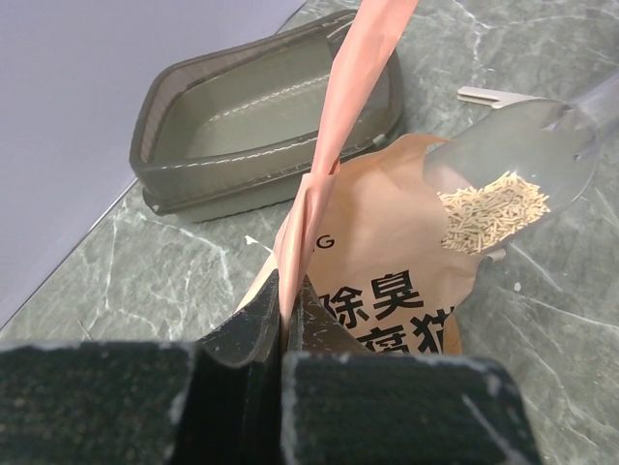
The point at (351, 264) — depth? 6.5 inches
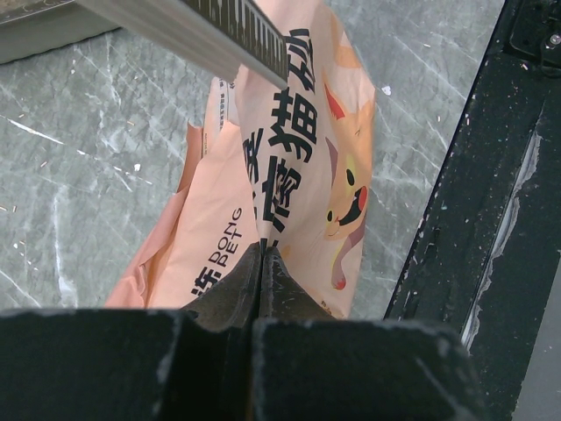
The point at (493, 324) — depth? 11.1 inches
